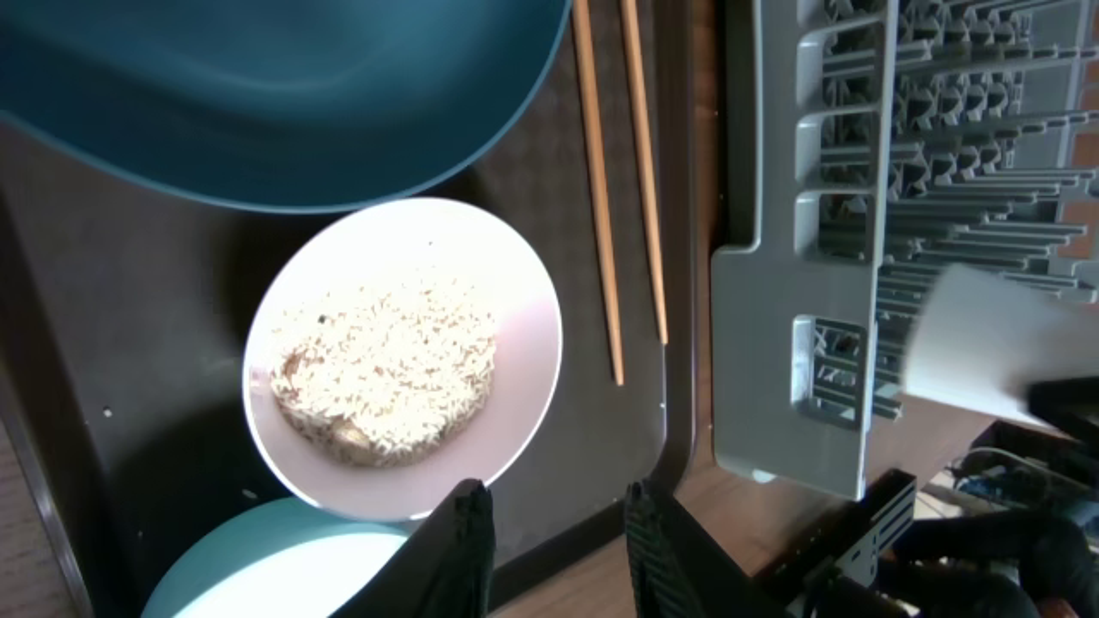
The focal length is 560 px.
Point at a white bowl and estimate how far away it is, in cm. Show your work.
Pixel: (425, 230)
Endpoints: (251, 433), (551, 283)
Size in the image = sqrt((551 - 251)^2 + (433 - 283)^2) = 335 px
True size: about 11.8 cm
Depth = focal length * true size / size in the image = 560 * 11.8 / 335 = 19.7 cm
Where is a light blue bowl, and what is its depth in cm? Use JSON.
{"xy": [287, 558], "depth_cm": 17.0}
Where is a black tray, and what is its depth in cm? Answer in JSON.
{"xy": [139, 268], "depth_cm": 18.5}
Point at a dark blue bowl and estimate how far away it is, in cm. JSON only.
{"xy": [280, 105], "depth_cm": 19.9}
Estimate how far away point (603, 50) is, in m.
0.282
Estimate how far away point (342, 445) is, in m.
0.217
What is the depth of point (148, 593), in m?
0.202
